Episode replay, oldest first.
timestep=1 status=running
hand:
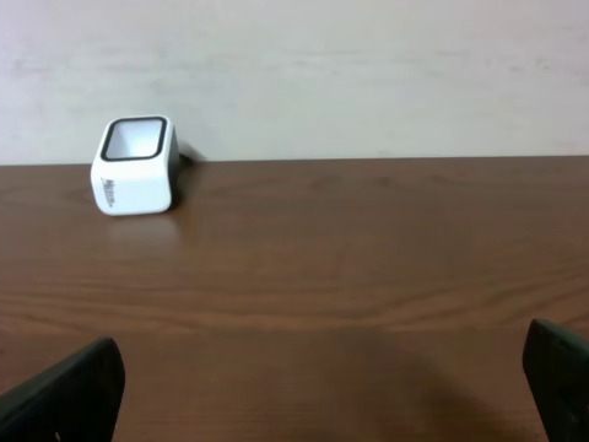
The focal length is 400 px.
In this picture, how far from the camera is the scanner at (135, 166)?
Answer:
46.6 cm.
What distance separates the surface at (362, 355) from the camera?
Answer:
29.8 cm.
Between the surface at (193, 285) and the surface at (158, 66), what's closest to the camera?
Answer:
The surface at (193, 285).
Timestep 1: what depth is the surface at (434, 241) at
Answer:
41.9 cm.
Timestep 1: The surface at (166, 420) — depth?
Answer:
26.3 cm.
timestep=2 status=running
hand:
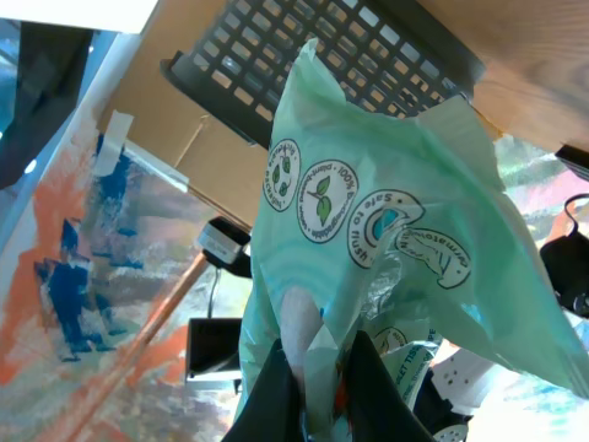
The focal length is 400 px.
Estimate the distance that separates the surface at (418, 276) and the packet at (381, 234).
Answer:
2.6 cm.
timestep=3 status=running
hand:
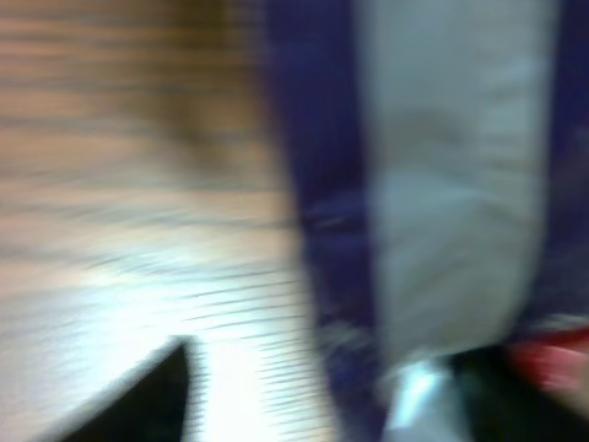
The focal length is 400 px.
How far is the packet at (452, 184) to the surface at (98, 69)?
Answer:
14.1 cm.
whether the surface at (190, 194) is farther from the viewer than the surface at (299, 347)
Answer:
No.
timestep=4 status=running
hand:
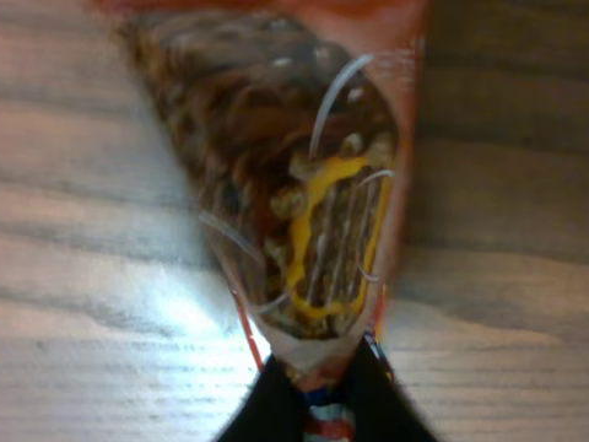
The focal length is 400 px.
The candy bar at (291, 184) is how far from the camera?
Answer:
7.0 cm.
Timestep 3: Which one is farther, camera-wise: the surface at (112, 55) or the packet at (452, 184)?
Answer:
The packet at (452, 184).
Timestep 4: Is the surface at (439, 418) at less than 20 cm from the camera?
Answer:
Yes.
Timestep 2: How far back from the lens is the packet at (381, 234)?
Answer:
8.0 cm.
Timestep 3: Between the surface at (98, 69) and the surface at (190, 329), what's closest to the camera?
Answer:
The surface at (98, 69).
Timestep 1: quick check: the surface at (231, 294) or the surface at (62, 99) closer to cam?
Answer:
The surface at (231, 294).
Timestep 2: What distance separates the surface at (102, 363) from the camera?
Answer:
135.0 cm.
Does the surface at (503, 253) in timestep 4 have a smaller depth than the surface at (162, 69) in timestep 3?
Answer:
Yes.
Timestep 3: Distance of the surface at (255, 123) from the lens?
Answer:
15.0 cm.
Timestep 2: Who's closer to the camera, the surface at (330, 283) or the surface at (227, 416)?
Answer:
The surface at (330, 283).
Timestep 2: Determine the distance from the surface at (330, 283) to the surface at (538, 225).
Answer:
118.6 cm.
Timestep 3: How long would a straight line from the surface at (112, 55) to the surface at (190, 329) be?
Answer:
10.8 cm.
